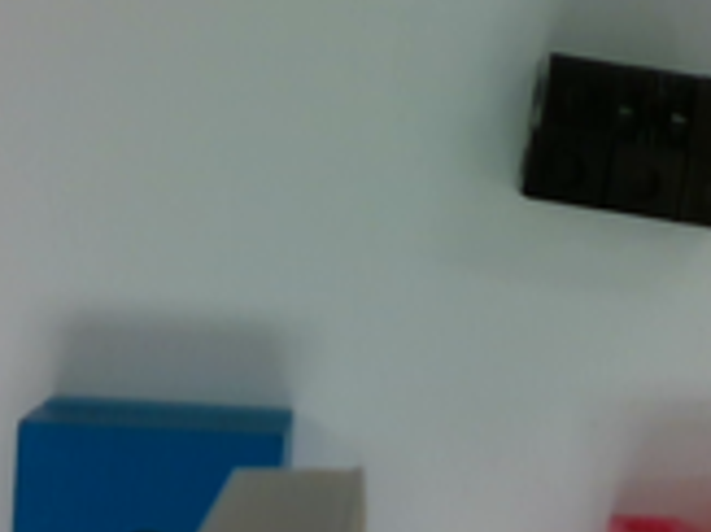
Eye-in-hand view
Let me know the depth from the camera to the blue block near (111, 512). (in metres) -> About 0.350 m.
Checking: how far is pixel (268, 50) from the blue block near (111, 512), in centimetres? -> About 13.0 cm.
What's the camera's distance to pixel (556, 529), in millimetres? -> About 375 mm.
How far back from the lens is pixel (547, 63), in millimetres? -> About 339 mm.
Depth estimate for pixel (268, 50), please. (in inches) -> About 14.8 in.
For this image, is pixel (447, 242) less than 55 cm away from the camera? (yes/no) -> Yes.
